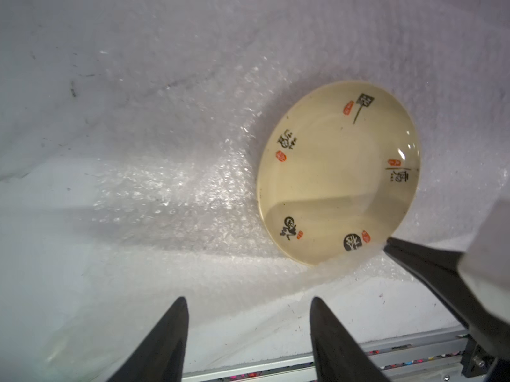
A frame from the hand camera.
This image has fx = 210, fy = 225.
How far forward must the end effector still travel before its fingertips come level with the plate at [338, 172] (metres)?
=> The plate at [338, 172]: 0.122 metres.
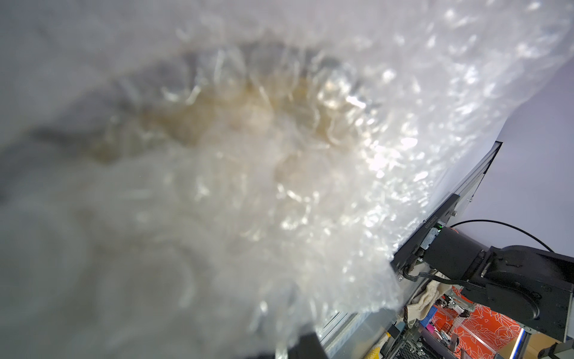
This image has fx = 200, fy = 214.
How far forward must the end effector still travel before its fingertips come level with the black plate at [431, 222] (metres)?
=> The black plate at [431, 222]: 0.182 metres.
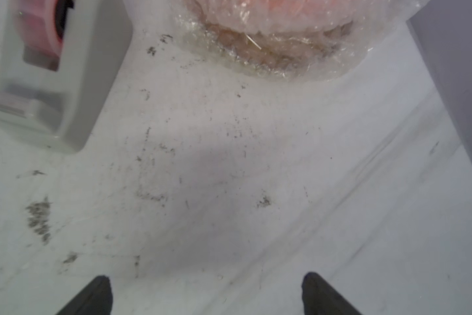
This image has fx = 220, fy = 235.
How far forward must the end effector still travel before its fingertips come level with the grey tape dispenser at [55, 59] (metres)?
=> The grey tape dispenser at [55, 59]: 0.085 metres.
